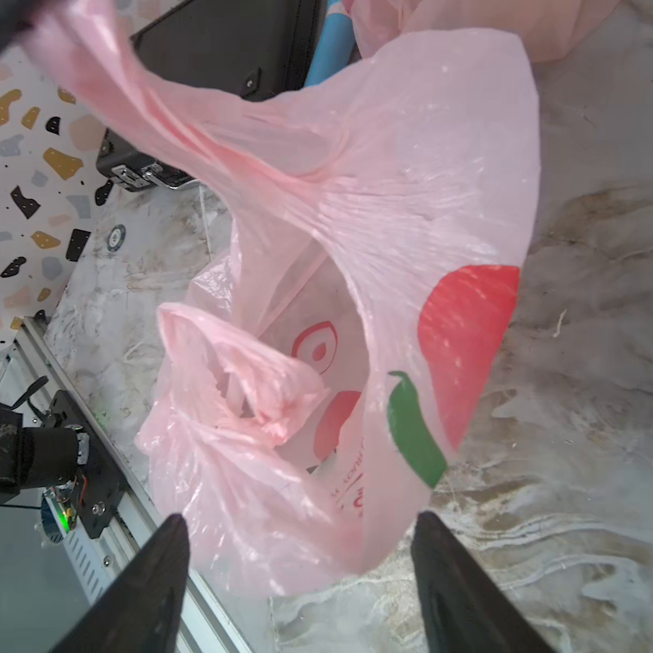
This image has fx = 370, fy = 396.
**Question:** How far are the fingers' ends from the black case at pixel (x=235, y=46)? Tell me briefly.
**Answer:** It's 43.5 cm.

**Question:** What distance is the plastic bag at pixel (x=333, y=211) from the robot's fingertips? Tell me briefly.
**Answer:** Close to 9.3 cm.

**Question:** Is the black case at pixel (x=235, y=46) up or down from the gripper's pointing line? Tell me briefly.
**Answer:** You'd move up.

